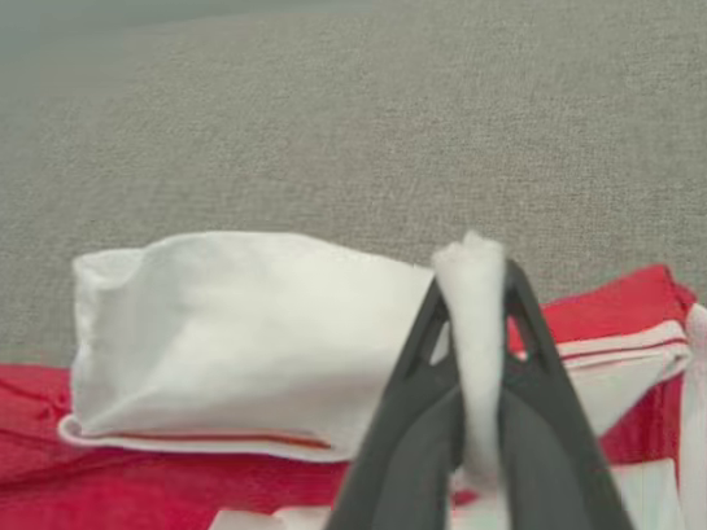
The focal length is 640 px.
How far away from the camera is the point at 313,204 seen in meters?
0.272

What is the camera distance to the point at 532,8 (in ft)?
1.025

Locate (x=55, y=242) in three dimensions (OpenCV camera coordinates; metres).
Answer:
(-0.138, -0.011, 0.322)

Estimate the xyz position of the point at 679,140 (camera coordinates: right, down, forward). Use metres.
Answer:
(0.122, -0.046, 0.223)

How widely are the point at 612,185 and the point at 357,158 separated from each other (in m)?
0.110

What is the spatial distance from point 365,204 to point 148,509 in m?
0.130

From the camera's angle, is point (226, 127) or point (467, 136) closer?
point (467, 136)

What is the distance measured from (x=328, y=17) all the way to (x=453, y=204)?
0.190m

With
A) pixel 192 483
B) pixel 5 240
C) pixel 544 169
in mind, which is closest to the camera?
pixel 192 483

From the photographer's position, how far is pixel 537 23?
11.82 inches

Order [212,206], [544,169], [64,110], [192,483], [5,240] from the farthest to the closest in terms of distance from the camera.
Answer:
[64,110], [5,240], [212,206], [544,169], [192,483]

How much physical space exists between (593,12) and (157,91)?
0.800 feet

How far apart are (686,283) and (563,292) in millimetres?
39

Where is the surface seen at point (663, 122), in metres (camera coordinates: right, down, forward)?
(0.120, -0.055, 0.230)

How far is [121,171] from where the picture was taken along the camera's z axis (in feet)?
1.104

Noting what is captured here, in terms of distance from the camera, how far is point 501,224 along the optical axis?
0.758 ft

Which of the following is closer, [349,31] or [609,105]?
[609,105]

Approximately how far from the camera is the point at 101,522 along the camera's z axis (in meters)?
0.219

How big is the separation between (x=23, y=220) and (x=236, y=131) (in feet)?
0.381

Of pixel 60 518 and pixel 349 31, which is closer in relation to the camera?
pixel 60 518

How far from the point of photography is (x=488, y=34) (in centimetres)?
30.7

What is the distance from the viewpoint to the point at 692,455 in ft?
0.521

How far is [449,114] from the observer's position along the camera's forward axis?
0.276 meters
